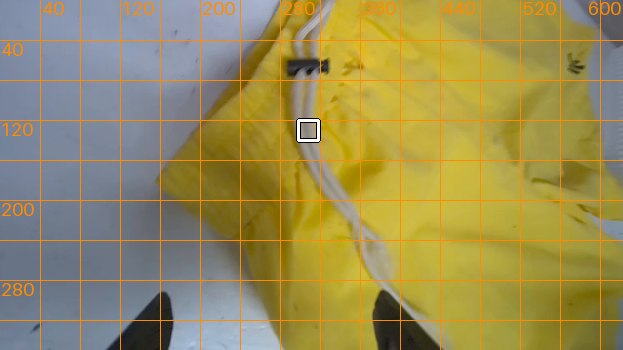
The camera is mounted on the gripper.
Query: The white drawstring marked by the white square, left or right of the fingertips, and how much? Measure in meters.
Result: 0.021 m right.
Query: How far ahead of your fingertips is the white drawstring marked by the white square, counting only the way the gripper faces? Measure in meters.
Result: 0.071 m.
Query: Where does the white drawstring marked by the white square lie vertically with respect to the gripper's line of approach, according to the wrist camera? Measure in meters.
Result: 0.031 m up.
